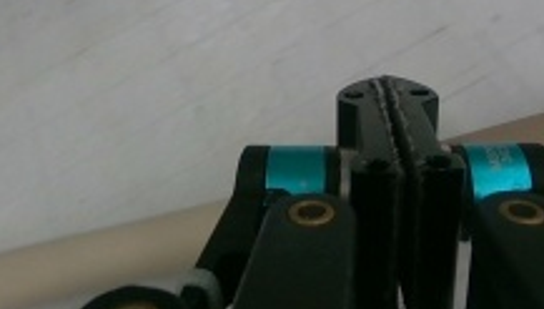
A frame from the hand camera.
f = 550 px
(1) Guess how far pixel (91, 141) is from the lens. Answer in metres.
Solution: 0.164
(2) Estimate the distance between the camera and pixel (43, 21). Answer in metres.
Solution: 0.192
(3) I'm trying to tell which is farther from the camera, pixel (272, 28) or pixel (274, 209).
Solution: pixel (272, 28)
(4) Say which is nearer to the lens: pixel (221, 91) or pixel (497, 277).
Solution: pixel (497, 277)
